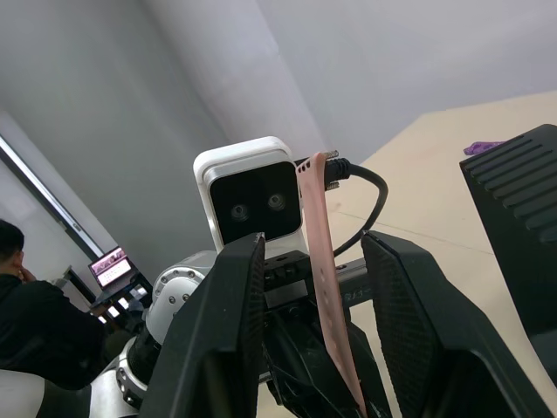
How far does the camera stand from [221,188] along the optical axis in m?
0.147

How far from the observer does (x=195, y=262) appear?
234 millimetres

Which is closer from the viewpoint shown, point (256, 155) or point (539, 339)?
point (256, 155)

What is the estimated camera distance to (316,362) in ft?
0.348

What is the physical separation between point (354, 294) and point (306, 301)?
0.092 feet

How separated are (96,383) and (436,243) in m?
0.373

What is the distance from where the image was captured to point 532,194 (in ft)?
0.535

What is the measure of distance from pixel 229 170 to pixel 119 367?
0.220 metres

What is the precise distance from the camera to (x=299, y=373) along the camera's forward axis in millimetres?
104

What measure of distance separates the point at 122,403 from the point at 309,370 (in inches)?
9.32

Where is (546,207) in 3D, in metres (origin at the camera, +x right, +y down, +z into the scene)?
(0.126, -0.001, 0.157)

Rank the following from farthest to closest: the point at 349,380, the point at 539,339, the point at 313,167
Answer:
the point at 539,339, the point at 313,167, the point at 349,380

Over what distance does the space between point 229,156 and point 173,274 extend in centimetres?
11.5

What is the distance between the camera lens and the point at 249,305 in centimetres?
6.6

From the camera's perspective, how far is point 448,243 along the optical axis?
387 mm

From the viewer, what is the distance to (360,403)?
94 millimetres

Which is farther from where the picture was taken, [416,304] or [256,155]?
[256,155]

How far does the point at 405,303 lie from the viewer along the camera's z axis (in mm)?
68

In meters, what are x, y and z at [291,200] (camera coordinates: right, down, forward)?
(0.006, -0.004, 0.158)

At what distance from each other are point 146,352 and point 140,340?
0.012 metres

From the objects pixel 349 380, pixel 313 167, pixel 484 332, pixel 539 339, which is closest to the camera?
pixel 484 332

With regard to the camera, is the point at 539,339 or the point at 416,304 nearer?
the point at 416,304

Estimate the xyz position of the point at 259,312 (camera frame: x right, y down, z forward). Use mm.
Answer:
(-4, 23, 76)
